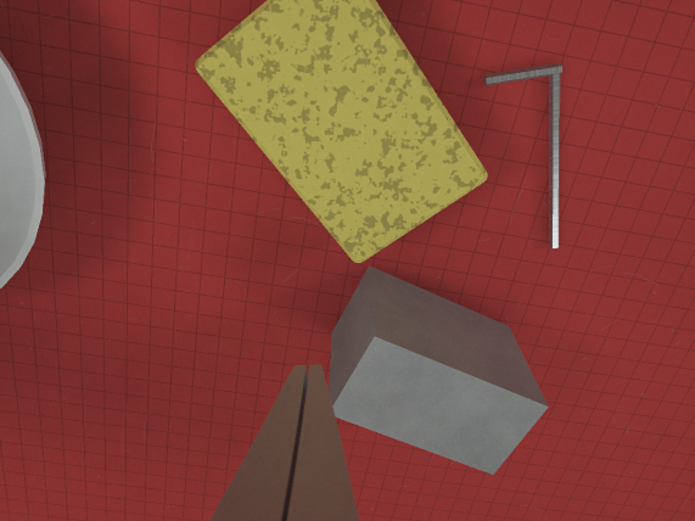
[request] Looking at this photo, what's the depth of the sponge seen at (342, 108)?
A: 9.8 cm
B: 19.8 cm
[reply] B
[request] Estimate depth: the hex key seen at (554, 130).
A: 12.9 cm
B: 39.9 cm
C: 22.7 cm
[reply] C
[request] What's the camera depth reading for the point at (478, 435)?
A: 103.5 cm
B: 48.7 cm
C: 10.8 cm
D: 22.9 cm
[reply] D
[request] Tell me whether the block seen at (431, 374) is closer to the camera than the point at (429, 474).
A: No
B: Yes
[reply] B
[request] Say whether the point at (522, 124) sits closer to the lens than the point at (213, 351) does.
A: Yes
B: No
[reply] A
